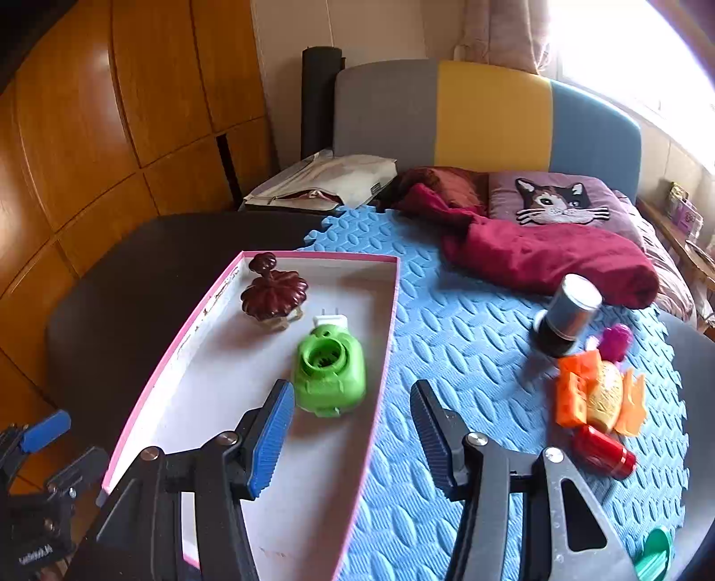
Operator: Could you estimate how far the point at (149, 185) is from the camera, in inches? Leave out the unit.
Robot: 27.4
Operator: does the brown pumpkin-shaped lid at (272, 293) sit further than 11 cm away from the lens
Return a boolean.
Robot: True
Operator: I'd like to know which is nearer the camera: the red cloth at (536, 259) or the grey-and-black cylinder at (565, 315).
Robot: grey-and-black cylinder
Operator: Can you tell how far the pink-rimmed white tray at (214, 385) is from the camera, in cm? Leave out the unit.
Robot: 21.3
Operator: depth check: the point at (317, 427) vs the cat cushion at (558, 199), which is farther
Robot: cat cushion at (558, 199)
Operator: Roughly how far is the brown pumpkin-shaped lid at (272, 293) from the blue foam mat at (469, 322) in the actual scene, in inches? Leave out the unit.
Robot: 7.2
